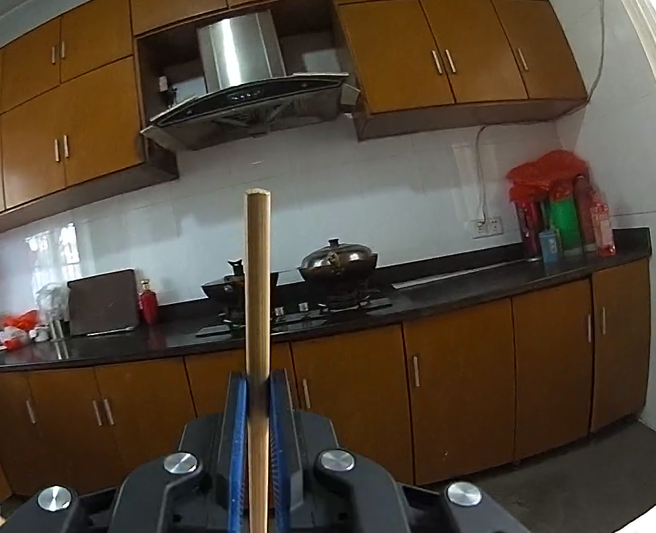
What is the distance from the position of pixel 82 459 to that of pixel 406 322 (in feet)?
4.650

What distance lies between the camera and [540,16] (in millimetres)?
1532

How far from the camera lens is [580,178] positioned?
168.7 cm

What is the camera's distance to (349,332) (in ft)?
4.429

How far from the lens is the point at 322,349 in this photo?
134.9 centimetres

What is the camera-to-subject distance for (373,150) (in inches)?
75.60

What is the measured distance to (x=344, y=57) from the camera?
166.4 centimetres

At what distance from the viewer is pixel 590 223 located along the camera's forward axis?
159.6 centimetres

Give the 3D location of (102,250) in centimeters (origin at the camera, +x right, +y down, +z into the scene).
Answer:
(-117.4, -9.1, 190.8)

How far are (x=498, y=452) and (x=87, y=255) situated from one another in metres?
2.175

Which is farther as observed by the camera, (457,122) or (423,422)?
(457,122)

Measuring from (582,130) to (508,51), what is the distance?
0.563m

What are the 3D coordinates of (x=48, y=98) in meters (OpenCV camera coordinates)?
(-1.286, -0.826, 1.489)

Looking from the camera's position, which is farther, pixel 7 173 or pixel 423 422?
pixel 7 173

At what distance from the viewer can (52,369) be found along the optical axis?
4.366 ft

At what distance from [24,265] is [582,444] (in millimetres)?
3060

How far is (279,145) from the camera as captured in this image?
191.1 cm

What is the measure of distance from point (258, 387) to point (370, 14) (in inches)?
71.17

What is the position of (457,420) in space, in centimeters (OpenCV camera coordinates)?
(49.1, 54.7, 136.9)

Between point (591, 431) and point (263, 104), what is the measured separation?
6.319 ft

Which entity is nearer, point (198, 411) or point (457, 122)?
point (198, 411)
